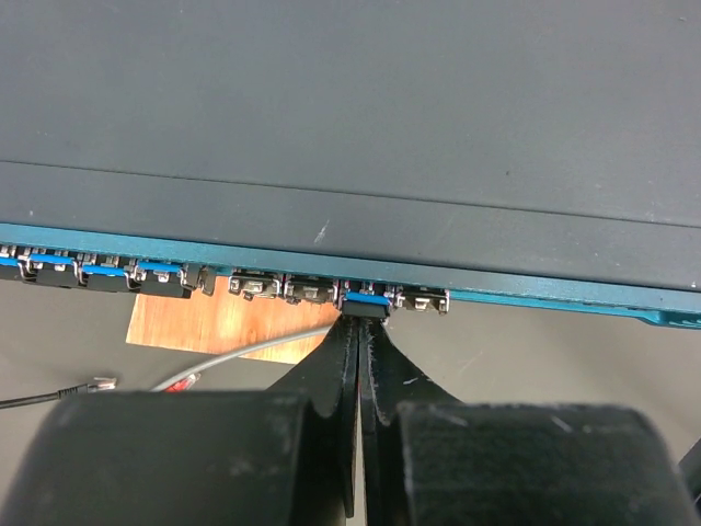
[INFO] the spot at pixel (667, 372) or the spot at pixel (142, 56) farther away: The spot at pixel (667, 372).
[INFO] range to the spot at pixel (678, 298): 10.1 cm.
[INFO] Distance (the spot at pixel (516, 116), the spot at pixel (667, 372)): 39.7 cm.
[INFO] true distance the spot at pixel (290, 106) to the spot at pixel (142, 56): 4.2 cm.
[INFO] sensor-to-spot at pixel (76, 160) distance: 10.7 cm.
